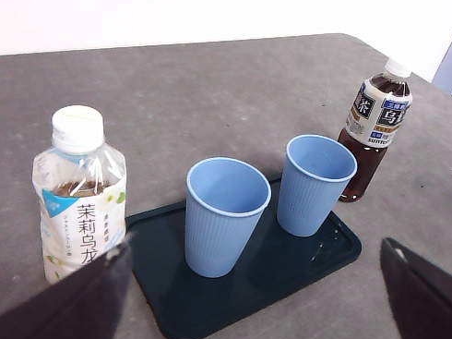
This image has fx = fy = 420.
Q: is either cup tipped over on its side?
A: No, both are upright.
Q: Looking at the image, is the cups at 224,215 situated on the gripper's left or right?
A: Left for the cups at 224,215.
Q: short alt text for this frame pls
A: Two blue cups on a dark tray between two tea bottles
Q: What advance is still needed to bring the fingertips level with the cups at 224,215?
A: About 224 millimetres, forward only.
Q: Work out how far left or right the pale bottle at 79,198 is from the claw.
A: Maybe 114 millimetres left.
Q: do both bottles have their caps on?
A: Yes, each one has a white cap on.
